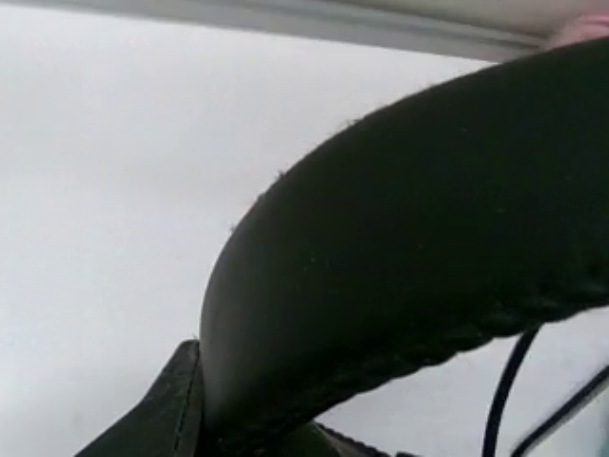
Question: Does the surface at x=190, y=389 lie beyond 5 centimetres of the camera? Write 1 for yes and 0 for no.
Answer: 1

Question: Does the surface at x=147, y=114 lie beyond 20 centimetres of the camera? Write 1 for yes and 0 for no.
Answer: 1

Question: Does the surface at x=266, y=220 lie beyond 20 centimetres of the camera? Write 1 for yes and 0 for no.
Answer: 0

Question: Does the surface at x=429, y=310 lie beyond 20 centimetres of the camera? Write 1 for yes and 0 for no.
Answer: 0

Question: Does the surface at x=387, y=292 lie beyond 4 centimetres of the camera? Write 1 for yes and 0 for no.
Answer: 1

Question: Does the surface at x=602, y=201 lie beyond 4.2 centimetres of the camera? Write 1 for yes and 0 for no.
Answer: 1

